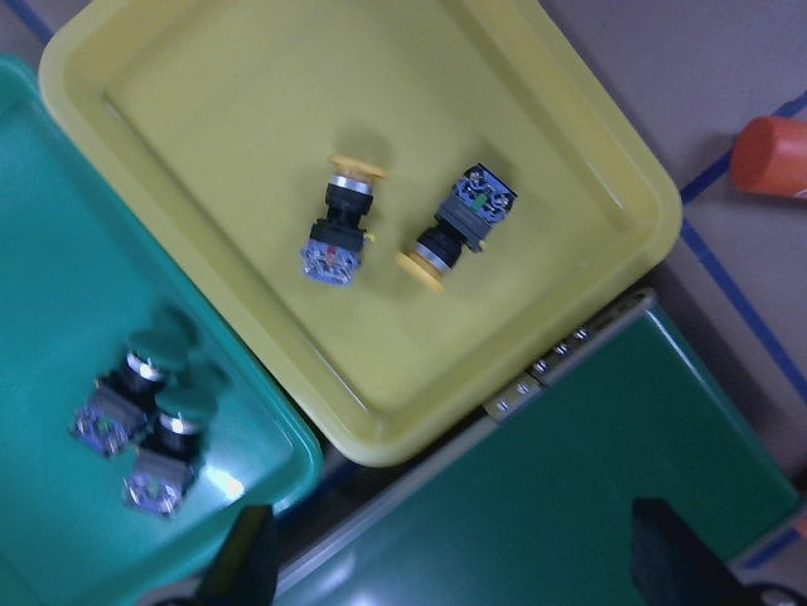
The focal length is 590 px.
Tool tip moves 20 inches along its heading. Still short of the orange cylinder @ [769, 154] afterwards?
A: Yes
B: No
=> B: No
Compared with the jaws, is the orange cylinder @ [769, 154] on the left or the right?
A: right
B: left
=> A: right
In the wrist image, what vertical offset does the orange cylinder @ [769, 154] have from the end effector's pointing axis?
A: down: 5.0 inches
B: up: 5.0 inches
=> B: up: 5.0 inches
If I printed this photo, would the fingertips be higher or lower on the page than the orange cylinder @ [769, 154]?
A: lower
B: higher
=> A: lower
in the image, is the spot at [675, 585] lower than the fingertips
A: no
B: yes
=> B: yes
